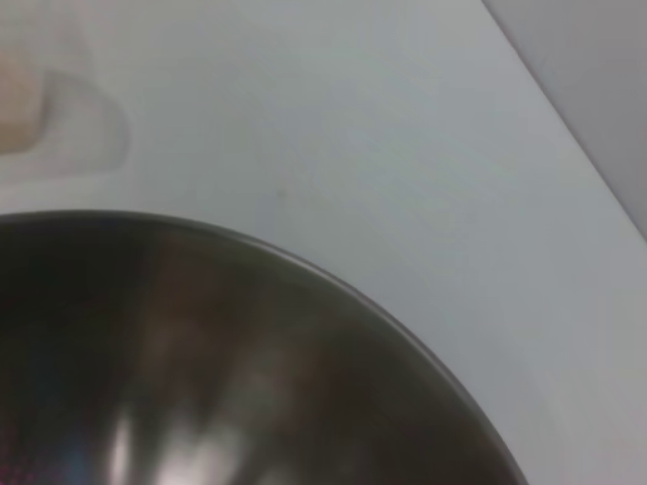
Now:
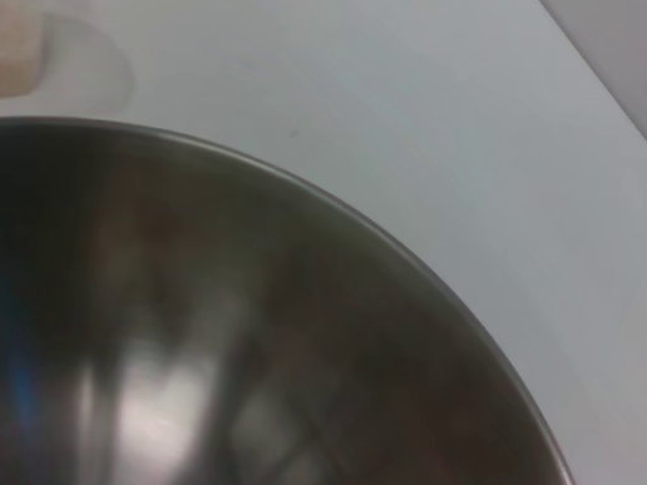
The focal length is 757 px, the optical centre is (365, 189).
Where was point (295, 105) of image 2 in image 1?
[284, 163]
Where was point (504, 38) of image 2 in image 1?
[489, 96]
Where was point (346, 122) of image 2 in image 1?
[333, 179]
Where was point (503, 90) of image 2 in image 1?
[486, 149]
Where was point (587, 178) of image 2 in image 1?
[564, 237]
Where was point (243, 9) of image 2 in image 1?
[238, 66]
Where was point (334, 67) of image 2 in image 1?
[323, 124]
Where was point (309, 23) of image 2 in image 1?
[300, 80]
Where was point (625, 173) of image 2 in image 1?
[600, 233]
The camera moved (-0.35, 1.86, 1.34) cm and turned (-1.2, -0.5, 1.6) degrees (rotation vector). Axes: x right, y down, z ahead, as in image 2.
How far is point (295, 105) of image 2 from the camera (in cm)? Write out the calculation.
Match in image 1: (284, 163)
Lens distortion: small
With the camera's turn undone = (284, 163) rotated by (1.2, 0.5, -1.6) degrees = (290, 149)
Parallax in y = 149 - 105 = 44 px
Pixels from centre = 149 - 189 = -40 px
Depth = (focal length * move down - pixels from centre * move ahead) / parallax = (757 * 1.86 - (-40) * 1.34) / 44 = (1408.02 - (-53.6)) / 44 = 1461.62 / 44 = 33.2 cm
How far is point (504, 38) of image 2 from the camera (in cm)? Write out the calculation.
Match in image 1: (489, 96)
Lens distortion: small
With the camera's turn undone = (489, 96) rotated by (1.2, 0.5, -1.6) degrees = (493, 76)
Parallax in y = 76 - 38 = 38 px
Pixels from centre = 76 - 189 = -113 px
Depth = (focal length * move down - pixels from centre * move ahead) / parallax = (757 * 1.86 - (-113) * 1.34) / 38 = (1408.02 - (-151.42)) / 38 = 1559.44 / 38 = 41.0 cm
